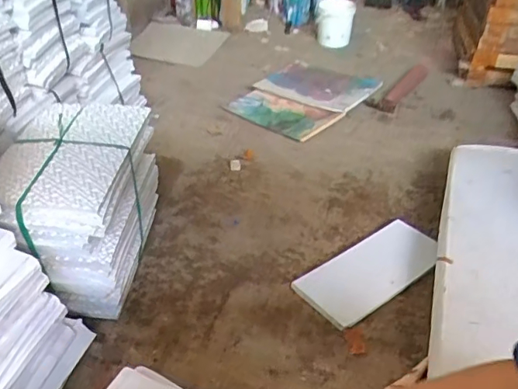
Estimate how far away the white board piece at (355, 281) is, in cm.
85.5
